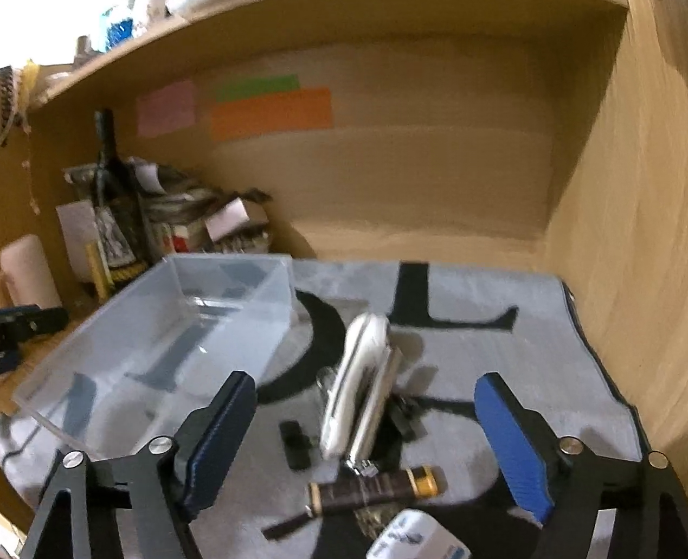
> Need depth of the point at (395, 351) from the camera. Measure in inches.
10.2
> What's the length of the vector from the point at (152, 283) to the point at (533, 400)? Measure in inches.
15.6
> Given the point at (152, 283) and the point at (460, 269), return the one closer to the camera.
point at (152, 283)
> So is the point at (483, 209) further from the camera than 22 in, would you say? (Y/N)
N
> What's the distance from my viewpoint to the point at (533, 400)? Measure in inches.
9.0
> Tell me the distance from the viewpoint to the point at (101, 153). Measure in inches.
13.8
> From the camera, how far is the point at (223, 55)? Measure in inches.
14.7
